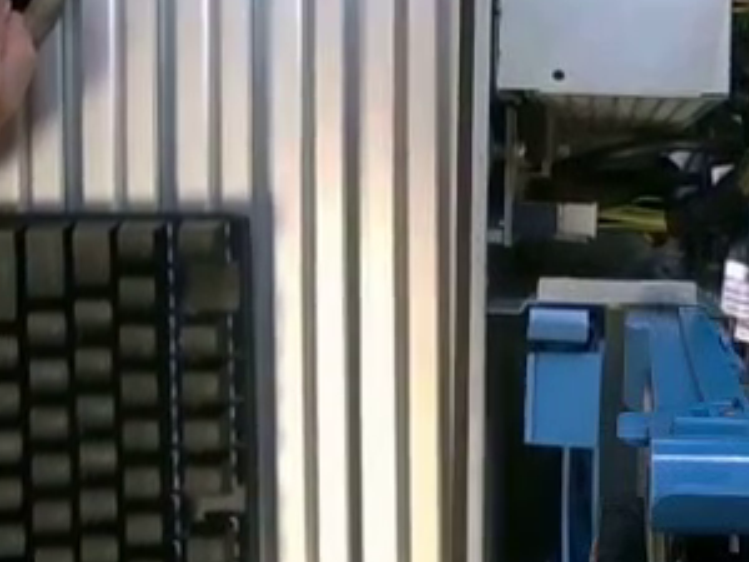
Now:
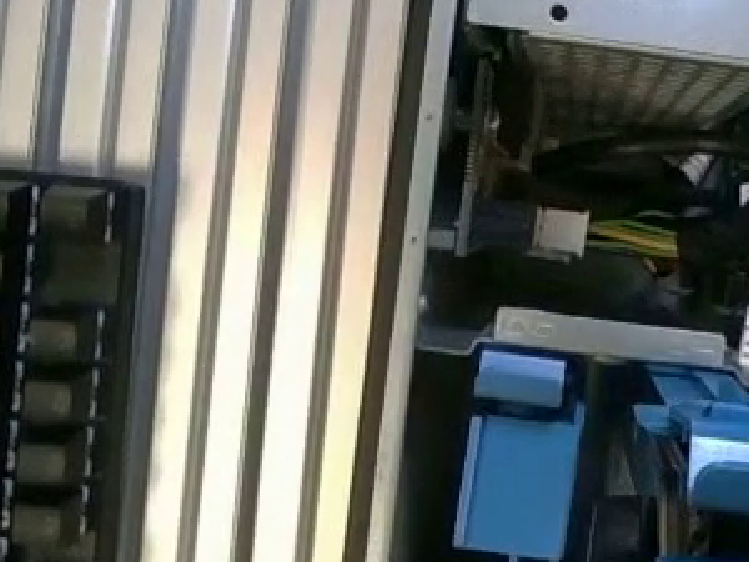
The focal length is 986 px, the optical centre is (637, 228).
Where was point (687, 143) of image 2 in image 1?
[665, 145]
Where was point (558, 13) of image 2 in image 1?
[558, 76]
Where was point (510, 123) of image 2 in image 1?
[533, 147]
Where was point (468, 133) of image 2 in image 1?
[504, 160]
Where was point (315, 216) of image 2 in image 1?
[384, 223]
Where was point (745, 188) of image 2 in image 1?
[715, 171]
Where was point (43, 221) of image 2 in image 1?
[180, 250]
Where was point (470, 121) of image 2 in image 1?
[504, 151]
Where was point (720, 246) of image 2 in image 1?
[698, 219]
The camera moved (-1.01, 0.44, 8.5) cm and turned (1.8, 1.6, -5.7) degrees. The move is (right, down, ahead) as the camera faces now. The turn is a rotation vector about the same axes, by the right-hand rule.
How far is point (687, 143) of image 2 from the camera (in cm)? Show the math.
In image 1: (665, 145)
Lens distortion: small
Corrected for the turn = (665, 145) rotated by (-1.8, -1.6, 5.7) degrees = (644, 178)
Shift in x = 644 − 687 = -43 px
Pixels from centre = 644 − 637 = 7 px
Depth = (focal length × move right − pixels from centre × move ahead) / shift = (986 × (-1.01) − 7 × 8.5) / (-43) = (-995.86 − 59.5) / (-43) = -1055.36 / (-43) = 24.5 cm
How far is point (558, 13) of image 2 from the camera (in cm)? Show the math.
In image 1: (558, 76)
Lens distortion: small
Corrected for the turn = (558, 76) rotated by (-1.8, -1.6, 5.7) degrees = (545, 99)
Shift in y = 99 − 13 = 86 px
Pixels from centre = 99 − 228 = -129 px
Depth = (focal length × move down − pixels from centre × move ahead) / shift = (986 × 0.44 − (-129) × 8.5) / 86 = (433.84 − (-1096.5)) / 86 = 1530.34 / 86 = 17.8 cm
